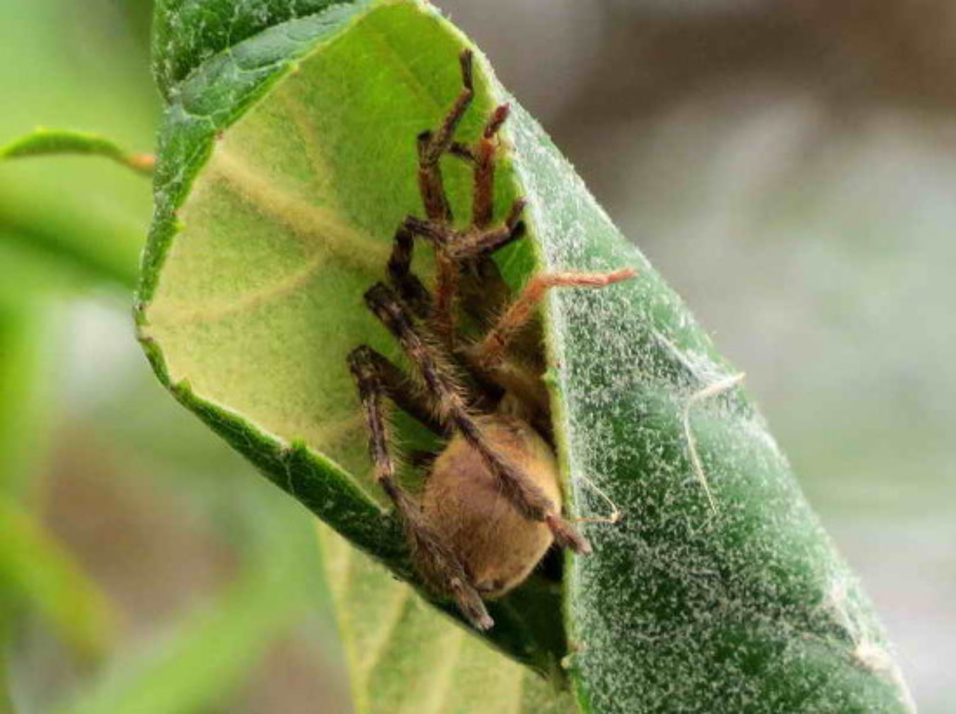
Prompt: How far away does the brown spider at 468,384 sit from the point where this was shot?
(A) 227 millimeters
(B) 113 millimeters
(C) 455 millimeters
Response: B

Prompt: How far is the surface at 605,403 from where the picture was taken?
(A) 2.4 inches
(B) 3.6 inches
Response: B

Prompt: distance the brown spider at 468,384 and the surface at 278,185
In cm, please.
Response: 2.3 centimeters.

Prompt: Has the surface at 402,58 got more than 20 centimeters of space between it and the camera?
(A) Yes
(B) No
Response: B

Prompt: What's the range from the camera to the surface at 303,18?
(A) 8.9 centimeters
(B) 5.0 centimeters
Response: A

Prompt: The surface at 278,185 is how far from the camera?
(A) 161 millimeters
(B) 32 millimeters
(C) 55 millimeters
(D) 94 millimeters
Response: D

